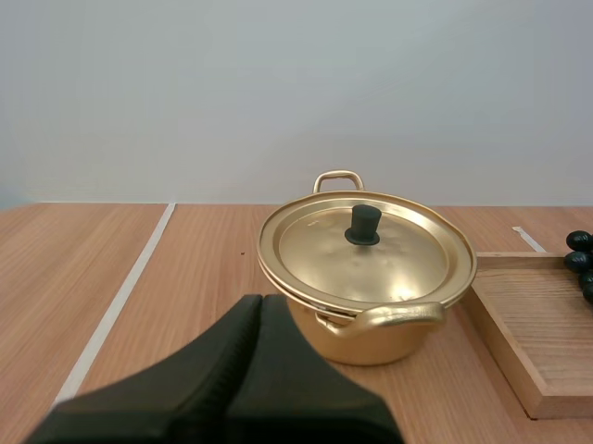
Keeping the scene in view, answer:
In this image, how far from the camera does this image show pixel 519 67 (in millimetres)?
412

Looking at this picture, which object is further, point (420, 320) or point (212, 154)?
point (212, 154)

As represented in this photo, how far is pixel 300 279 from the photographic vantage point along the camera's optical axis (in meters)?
0.24

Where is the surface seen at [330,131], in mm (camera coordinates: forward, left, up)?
(444, -33, 110)

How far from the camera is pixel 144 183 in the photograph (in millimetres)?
471

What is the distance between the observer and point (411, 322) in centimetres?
19.2

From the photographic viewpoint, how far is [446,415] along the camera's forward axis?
236 millimetres

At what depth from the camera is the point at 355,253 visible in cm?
26.1

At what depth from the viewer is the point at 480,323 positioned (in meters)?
0.30

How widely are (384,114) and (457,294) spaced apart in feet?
0.89

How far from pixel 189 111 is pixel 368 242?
0.28 m

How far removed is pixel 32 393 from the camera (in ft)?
0.79

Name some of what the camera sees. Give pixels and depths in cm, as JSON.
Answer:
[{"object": "lid", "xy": [366, 249], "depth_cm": 26.6}, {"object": "pot", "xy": [372, 314], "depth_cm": 19.5}]

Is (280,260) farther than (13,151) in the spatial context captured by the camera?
No

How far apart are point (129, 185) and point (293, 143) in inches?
8.77

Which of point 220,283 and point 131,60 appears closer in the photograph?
point 220,283

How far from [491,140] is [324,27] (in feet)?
0.83

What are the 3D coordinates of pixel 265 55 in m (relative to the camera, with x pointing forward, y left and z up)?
(0.396, 0.042, 0.183)
